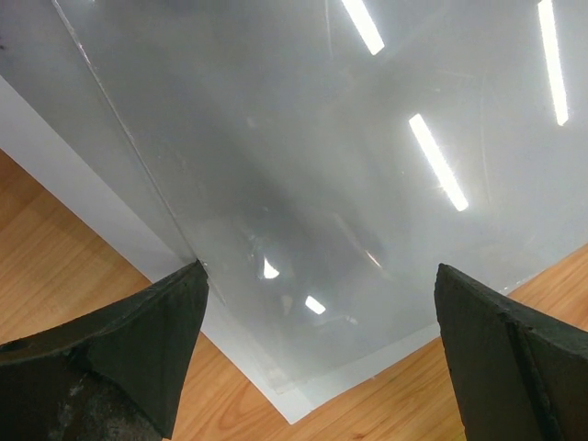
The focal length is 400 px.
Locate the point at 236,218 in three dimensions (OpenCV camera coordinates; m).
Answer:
(-0.022, -0.001, 0.158)

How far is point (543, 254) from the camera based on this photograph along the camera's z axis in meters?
0.211

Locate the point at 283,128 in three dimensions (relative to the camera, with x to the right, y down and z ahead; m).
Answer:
(-0.004, -0.033, 0.145)

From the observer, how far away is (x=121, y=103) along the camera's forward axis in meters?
0.133

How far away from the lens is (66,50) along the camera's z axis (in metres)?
0.126

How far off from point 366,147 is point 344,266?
0.179 ft

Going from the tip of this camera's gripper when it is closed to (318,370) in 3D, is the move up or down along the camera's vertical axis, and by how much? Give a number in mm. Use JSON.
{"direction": "down", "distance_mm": 58}

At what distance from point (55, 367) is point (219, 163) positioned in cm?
9.2

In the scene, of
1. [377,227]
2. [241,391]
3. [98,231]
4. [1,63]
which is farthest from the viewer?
[241,391]

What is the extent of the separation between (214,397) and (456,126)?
16.8 cm

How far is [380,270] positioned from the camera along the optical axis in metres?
0.183

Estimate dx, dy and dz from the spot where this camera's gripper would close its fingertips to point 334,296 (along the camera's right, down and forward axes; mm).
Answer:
(9, 16, 34)

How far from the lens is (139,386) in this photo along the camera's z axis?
96mm

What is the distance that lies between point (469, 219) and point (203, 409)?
0.522 ft

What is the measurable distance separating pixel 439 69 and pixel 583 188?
0.118 metres

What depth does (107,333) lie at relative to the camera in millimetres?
83

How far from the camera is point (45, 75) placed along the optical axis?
0.128m

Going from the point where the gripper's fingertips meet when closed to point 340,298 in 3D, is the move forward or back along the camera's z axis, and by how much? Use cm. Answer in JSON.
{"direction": "forward", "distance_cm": 3.5}

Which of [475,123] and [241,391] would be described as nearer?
[475,123]

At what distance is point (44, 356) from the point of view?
66mm

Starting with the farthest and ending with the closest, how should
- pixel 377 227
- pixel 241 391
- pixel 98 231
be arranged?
pixel 241 391, pixel 377 227, pixel 98 231

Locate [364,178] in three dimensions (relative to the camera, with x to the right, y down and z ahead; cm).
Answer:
(2.9, -1.7, 16.2)

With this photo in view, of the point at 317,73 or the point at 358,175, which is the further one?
the point at 358,175

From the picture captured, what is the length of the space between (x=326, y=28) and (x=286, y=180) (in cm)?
5.5

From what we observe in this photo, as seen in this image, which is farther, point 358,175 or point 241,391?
point 241,391

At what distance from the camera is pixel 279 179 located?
153mm

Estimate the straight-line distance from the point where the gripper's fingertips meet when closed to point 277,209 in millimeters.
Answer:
30
